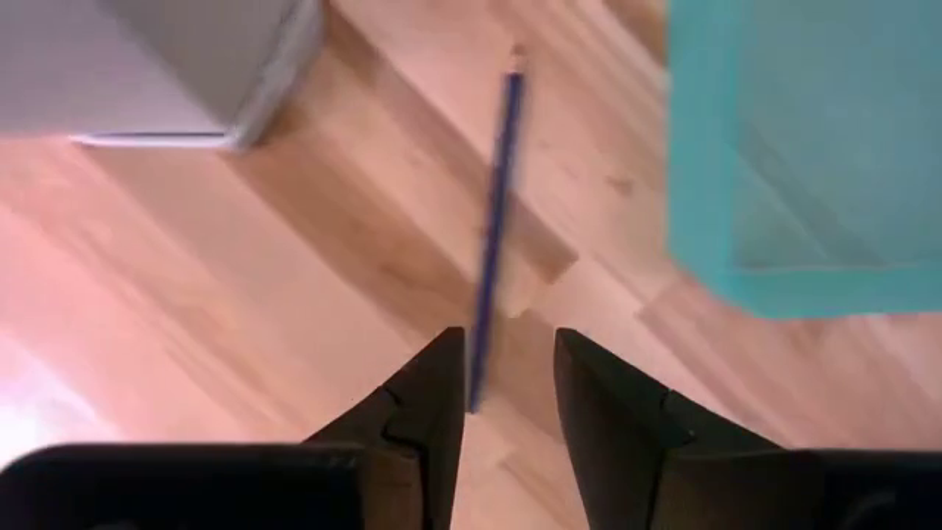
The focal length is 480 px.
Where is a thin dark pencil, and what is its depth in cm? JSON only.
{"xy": [515, 86], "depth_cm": 22.0}
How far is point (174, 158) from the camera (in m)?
0.222
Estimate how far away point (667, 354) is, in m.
0.234
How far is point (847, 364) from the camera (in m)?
0.236
